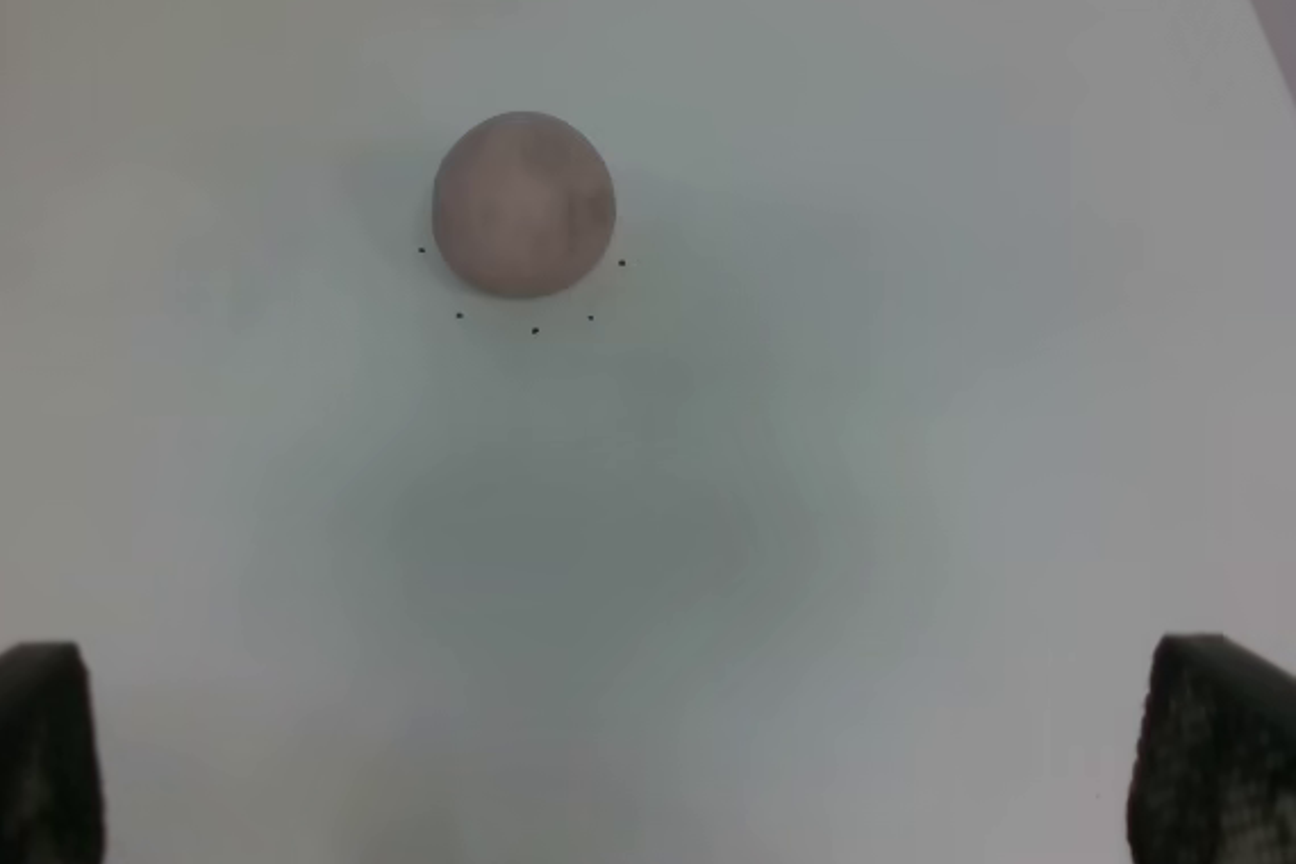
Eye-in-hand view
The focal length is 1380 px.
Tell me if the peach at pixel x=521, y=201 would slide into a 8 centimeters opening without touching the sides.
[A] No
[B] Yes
[B] Yes
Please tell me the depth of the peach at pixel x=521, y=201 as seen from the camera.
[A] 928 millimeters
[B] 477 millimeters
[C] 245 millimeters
[B] 477 millimeters
